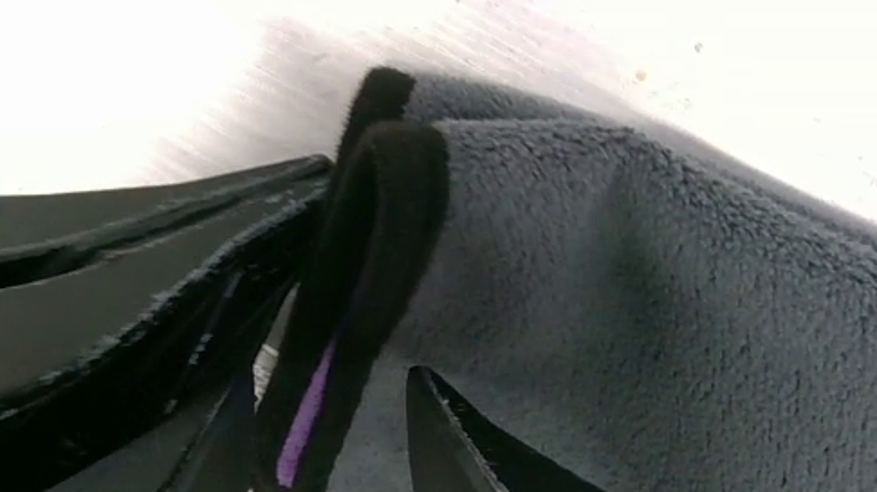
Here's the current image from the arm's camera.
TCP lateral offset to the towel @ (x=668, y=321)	0.059 metres to the right
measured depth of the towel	0.121 metres
